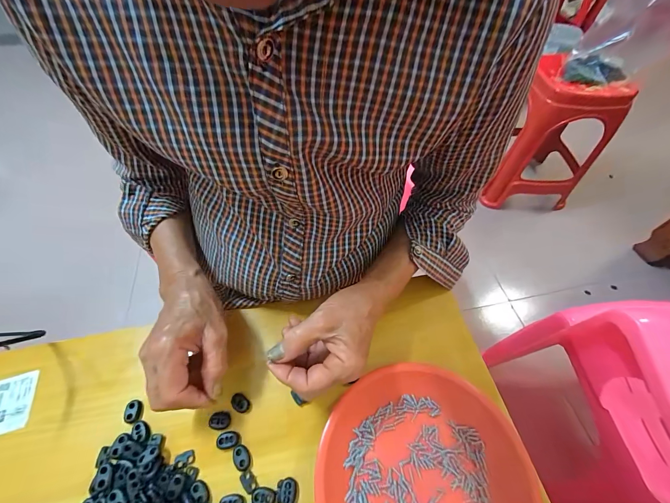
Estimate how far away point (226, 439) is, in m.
0.288
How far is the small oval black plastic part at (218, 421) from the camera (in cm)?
29.9
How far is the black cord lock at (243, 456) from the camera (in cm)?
28.3
